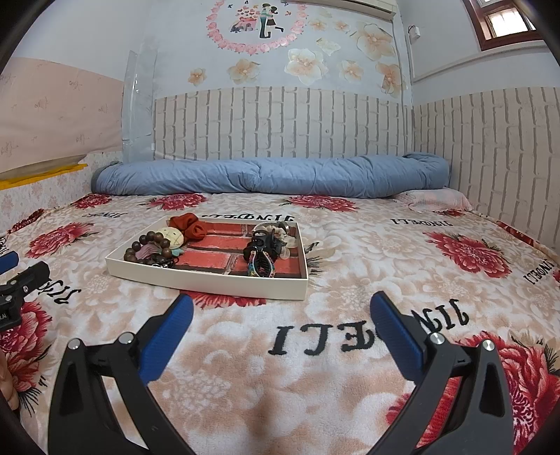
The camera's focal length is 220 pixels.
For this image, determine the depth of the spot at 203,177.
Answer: About 91.4 cm.
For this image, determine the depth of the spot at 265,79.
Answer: About 113.1 cm.
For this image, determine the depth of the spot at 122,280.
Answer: About 27.8 cm.
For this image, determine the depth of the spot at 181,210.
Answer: About 67.7 cm.
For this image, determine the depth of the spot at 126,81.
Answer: About 96.1 cm.
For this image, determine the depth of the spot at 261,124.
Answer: About 123.5 cm.
